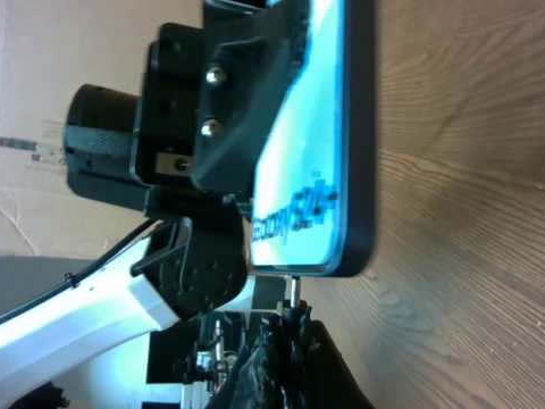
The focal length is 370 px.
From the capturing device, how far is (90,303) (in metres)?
0.276

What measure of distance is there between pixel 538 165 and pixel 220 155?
24.3 centimetres

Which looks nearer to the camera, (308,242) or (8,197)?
(308,242)

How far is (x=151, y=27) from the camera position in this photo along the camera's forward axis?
81.7 centimetres

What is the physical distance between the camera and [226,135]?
12.7 centimetres

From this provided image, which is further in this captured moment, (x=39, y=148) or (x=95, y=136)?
(x=39, y=148)

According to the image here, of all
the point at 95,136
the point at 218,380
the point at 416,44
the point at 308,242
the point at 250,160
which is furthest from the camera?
the point at 218,380

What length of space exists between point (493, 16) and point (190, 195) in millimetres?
307

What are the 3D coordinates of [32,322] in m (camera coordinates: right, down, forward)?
(-0.179, 0.088, 0.290)

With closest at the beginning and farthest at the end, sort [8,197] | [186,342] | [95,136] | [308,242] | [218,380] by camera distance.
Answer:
[308,242]
[95,136]
[8,197]
[218,380]
[186,342]

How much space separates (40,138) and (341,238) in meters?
0.898

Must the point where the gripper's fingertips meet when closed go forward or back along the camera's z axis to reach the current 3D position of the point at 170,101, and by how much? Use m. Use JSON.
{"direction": "forward", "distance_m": 0.070}

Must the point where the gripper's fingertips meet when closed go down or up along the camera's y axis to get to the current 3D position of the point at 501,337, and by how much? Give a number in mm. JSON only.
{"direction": "down", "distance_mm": 68}

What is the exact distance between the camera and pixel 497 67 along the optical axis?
301 mm

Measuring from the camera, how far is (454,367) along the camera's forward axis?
0.313 metres

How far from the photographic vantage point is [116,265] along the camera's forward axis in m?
0.294

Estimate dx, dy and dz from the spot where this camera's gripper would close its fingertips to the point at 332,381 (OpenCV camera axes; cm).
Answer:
(0.3, -0.4, -3.2)

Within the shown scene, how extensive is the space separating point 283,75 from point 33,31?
0.899 meters

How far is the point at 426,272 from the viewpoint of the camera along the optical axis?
1.217ft

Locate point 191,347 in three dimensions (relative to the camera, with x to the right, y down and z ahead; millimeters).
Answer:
(-508, 902, 2378)

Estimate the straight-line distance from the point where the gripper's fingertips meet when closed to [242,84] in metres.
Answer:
0.090

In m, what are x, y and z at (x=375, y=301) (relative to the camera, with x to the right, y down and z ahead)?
(0.134, 0.127, 0.471)

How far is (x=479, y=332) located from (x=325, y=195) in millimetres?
292

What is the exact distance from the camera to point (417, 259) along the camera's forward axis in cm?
38.7

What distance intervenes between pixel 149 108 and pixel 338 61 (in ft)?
0.374

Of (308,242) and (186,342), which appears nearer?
(308,242)

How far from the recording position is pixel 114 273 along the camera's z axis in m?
0.285
